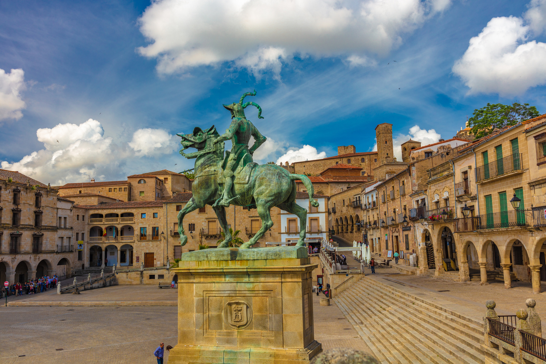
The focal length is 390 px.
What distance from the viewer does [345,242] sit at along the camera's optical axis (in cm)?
6006

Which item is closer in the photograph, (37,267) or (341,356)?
(341,356)

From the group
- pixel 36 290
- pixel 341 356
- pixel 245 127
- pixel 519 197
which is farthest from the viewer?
pixel 36 290

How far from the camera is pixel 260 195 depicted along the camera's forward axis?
8523 millimetres

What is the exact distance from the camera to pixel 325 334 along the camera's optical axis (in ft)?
53.1

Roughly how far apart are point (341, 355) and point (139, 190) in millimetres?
70371

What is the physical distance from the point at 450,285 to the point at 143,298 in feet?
75.9

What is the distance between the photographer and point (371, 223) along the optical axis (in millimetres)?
50250

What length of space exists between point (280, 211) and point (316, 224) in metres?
4.77

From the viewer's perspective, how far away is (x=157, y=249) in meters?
52.2

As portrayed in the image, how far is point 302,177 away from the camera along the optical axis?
28.9ft

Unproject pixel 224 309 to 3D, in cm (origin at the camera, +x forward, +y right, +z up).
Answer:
(791, -97, -257)

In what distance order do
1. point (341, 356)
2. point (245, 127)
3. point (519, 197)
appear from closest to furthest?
point (341, 356) < point (245, 127) < point (519, 197)

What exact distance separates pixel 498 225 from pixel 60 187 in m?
72.4

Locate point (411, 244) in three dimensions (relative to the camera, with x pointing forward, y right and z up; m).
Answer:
(36.06, 12.75, -5.76)

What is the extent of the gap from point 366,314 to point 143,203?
139 ft

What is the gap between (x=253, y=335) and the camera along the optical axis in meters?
7.65

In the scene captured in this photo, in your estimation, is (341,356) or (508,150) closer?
(341,356)

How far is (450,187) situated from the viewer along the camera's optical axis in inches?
1129

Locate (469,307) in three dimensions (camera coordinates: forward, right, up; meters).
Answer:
(14.49, 7.29, -4.64)

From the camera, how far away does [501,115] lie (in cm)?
4056

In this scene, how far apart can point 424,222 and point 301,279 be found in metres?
26.4

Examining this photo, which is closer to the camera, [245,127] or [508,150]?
[245,127]
